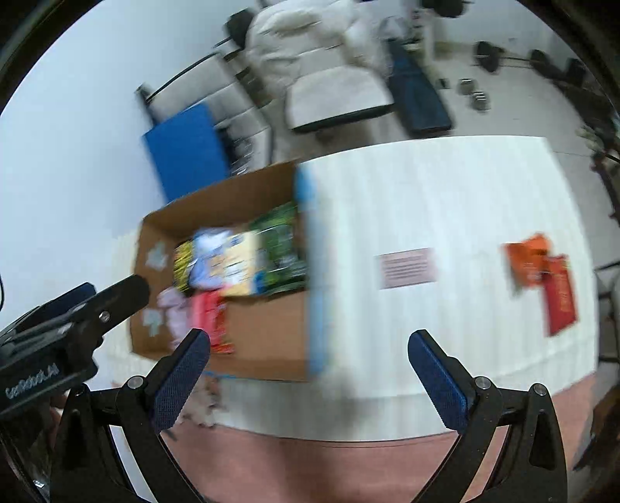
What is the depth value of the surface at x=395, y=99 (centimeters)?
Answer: 101.4 cm.
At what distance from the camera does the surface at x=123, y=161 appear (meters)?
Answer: 0.589 m.
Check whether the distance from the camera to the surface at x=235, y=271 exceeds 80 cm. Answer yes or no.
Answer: No.
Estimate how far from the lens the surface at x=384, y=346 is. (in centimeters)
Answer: 28.7 cm.
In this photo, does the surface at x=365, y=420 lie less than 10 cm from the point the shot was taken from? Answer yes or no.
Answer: No.
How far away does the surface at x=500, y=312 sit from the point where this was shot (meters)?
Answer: 0.242 m.
